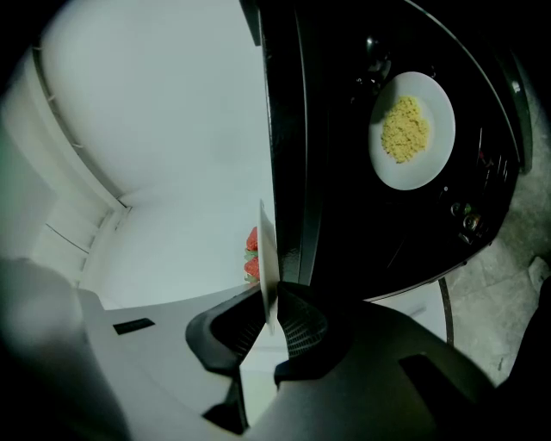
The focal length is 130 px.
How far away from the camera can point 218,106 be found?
486 millimetres

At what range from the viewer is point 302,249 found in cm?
10.3

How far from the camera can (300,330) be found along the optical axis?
0.235 ft

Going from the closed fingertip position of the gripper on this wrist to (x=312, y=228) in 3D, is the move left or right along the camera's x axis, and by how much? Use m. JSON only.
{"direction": "right", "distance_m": 0.034}

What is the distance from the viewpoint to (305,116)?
0.059m

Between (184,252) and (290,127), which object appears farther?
(184,252)

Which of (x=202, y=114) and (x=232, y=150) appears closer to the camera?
(x=202, y=114)

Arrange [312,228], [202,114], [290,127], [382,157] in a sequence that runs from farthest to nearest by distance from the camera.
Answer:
[202,114], [382,157], [312,228], [290,127]

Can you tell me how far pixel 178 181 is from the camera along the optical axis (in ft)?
2.698

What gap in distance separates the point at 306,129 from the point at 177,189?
115.3 centimetres

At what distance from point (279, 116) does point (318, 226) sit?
74mm

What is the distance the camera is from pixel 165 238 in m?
0.736

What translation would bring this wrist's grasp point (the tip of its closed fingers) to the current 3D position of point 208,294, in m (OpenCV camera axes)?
(-0.321, 0.321, 0.450)

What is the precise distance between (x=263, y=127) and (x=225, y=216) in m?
0.547

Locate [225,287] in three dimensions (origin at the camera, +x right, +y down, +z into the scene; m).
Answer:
(-0.241, 0.333, 0.572)

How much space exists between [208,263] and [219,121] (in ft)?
2.450

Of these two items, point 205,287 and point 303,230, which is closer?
point 303,230

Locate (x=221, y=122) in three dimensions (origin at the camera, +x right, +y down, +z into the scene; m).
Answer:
(-0.271, -0.495, 0.552)

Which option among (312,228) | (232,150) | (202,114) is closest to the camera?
(312,228)

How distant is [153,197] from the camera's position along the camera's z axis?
36.45 inches

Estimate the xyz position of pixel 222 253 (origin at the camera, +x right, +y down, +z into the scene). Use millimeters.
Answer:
(-279, 185, 659)

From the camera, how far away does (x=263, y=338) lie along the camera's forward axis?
430 mm

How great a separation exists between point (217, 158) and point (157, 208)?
732 millimetres

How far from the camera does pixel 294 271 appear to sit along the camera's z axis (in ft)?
0.418

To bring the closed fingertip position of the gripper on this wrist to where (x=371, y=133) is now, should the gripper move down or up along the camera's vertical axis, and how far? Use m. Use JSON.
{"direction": "up", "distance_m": 0.198}

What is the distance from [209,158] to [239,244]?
553 millimetres

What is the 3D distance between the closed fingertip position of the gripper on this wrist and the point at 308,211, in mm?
69
